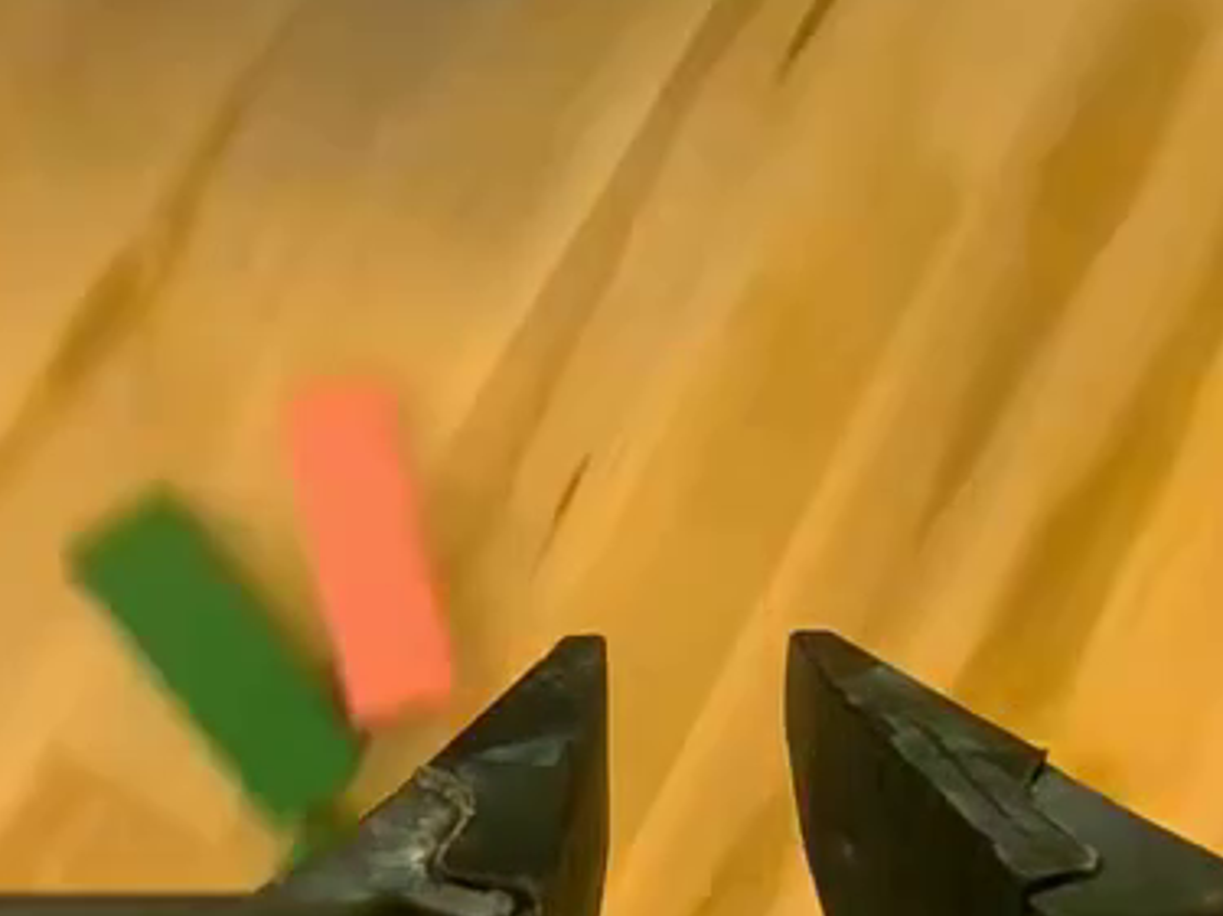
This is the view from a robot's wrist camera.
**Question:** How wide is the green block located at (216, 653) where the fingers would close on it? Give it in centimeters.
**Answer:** roughly 2.7 centimeters

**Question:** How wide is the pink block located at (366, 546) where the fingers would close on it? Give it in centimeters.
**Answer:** roughly 2.6 centimeters

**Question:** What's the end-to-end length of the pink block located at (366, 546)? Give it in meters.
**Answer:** My estimate is 0.076 meters.

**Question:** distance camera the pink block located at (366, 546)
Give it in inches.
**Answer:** Close to 9.3 inches.

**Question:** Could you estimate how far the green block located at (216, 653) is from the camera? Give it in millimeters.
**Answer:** It's about 227 millimeters away.

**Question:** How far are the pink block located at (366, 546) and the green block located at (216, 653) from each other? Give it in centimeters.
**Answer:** It comes to 3.9 centimeters.

